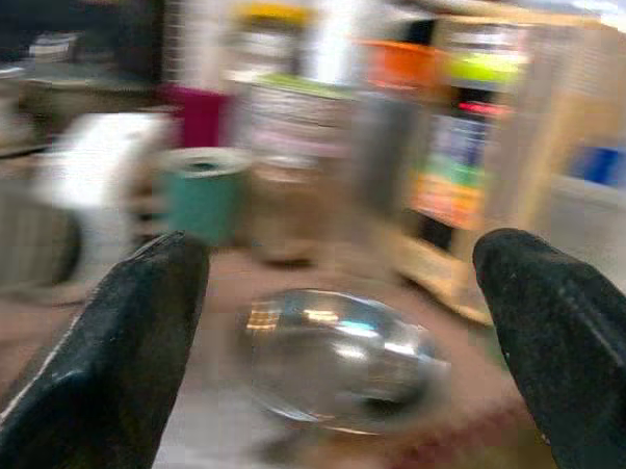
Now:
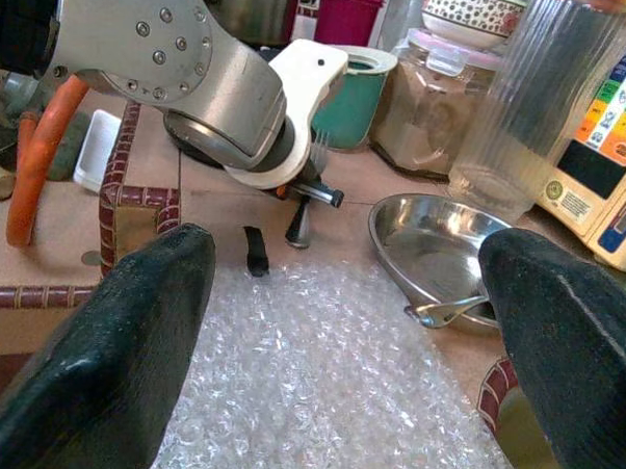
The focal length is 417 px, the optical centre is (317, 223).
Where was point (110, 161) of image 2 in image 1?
out of view
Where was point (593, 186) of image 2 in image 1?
[438, 249]
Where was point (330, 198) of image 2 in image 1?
hidden
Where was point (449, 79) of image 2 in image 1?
[294, 167]
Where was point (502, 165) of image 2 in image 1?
[358, 241]
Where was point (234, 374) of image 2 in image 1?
out of view
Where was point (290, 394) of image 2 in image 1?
out of view
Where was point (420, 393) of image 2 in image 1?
out of view
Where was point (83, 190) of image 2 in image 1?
out of view
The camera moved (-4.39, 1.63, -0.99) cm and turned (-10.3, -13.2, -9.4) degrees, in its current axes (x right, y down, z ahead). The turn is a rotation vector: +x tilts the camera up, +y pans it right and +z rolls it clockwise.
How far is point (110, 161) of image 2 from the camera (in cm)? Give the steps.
Same point in image 1: out of view, so can't triangulate
Depth ≈ 36.5 cm
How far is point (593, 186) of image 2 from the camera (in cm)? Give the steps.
Same point in image 1: (438, 249)
Lens distortion: small
Without the rotation = (438, 249) rotated by (10.3, 13.2, 9.4) degrees = (551, 203)
Parallax in x = 551 − 593 = -42 px
Pixels from centre = 551 − 317 = 234 px
Depth = (focal length × move right − pixels from centre × move ahead) ÷ parallax = (417 × (-4.39) − 234 × (-0.99)) ÷ (-42) = (-1830.63 − (-231.66)) ÷ (-42) = -1598.97 ÷ (-42) = 38.1 cm
